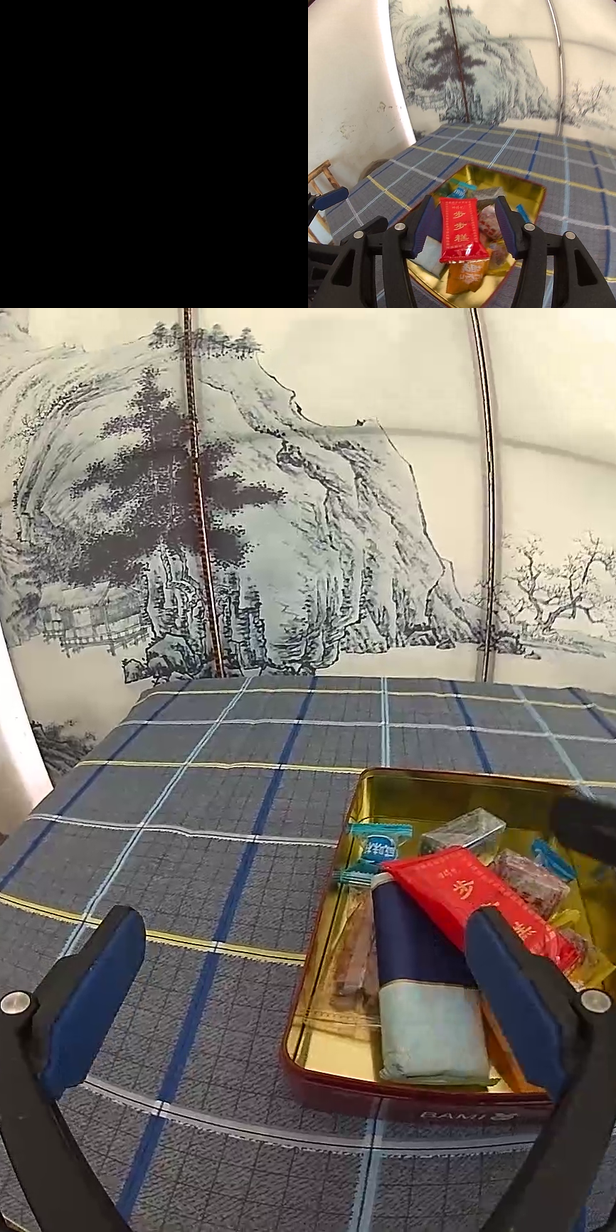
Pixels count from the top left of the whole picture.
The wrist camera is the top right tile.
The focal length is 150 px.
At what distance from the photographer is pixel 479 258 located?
6.04 inches

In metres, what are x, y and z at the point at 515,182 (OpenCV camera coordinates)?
(0.103, 0.055, 0.263)

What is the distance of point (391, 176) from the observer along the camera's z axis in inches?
15.82

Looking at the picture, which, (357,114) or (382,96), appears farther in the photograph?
(382,96)

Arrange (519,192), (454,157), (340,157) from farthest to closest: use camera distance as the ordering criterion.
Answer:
(340,157) > (454,157) > (519,192)

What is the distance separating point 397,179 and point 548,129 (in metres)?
0.672

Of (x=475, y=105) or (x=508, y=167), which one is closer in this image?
(x=508, y=167)

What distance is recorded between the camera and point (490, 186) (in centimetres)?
31.0

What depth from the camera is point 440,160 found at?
0.439 m

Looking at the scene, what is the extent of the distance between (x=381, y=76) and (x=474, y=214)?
3.507 ft

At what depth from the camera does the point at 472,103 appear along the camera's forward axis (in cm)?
74.6

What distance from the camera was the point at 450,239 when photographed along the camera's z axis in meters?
0.173

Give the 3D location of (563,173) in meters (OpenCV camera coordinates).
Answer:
(0.258, 0.046, 0.305)

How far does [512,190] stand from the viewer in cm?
27.7

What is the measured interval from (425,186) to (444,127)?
0.420 meters

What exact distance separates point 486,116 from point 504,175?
0.535 metres

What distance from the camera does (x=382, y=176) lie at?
40.7 cm
